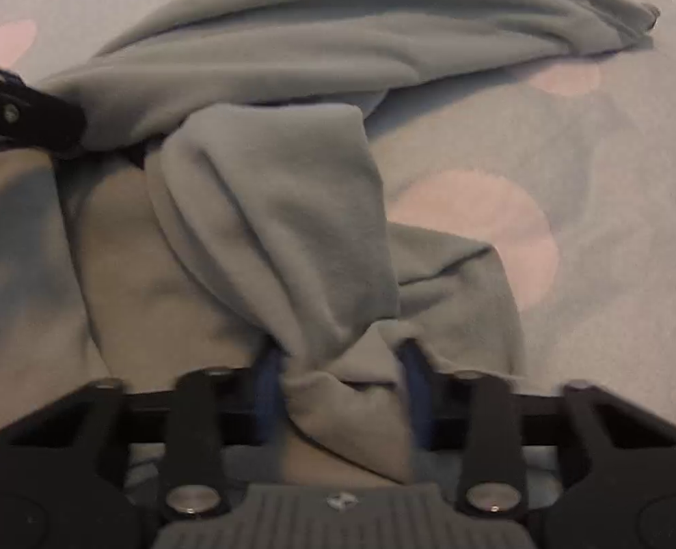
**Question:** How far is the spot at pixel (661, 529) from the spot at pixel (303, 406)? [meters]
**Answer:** Roughly 0.101 metres

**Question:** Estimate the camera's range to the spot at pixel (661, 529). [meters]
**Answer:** Roughly 0.047 metres

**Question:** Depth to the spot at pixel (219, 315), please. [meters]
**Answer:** Roughly 0.159 metres

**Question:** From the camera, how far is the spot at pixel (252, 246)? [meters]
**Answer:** Roughly 0.141 metres

